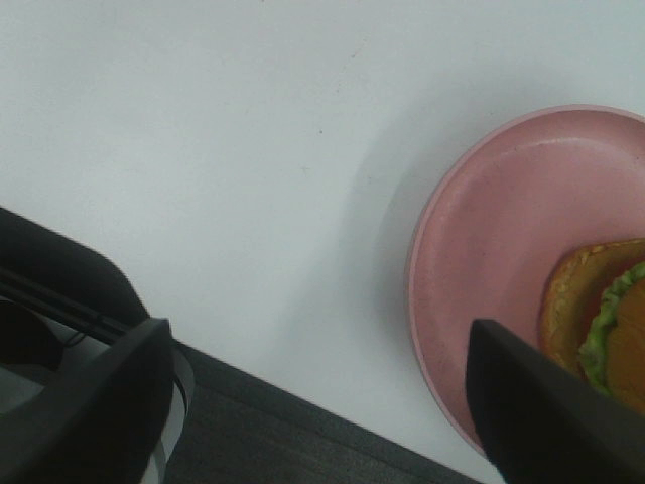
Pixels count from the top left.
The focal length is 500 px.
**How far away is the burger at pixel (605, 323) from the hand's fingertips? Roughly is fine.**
0.18 meters

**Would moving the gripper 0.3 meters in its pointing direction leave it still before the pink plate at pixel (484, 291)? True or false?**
false

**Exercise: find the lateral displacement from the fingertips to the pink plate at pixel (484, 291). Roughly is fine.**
0.10 meters right

